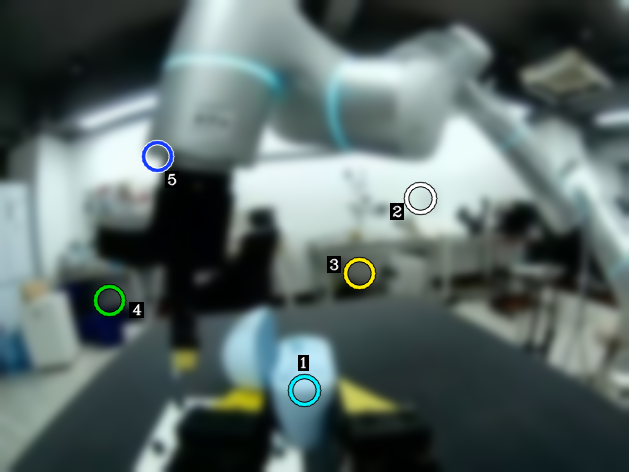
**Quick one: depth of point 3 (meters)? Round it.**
3.2

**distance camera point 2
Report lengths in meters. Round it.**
3.0

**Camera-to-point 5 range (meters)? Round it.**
0.2

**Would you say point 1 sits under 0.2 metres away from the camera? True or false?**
True

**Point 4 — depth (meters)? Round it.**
2.7

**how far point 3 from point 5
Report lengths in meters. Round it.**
3.1

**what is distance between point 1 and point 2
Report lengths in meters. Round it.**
3.2

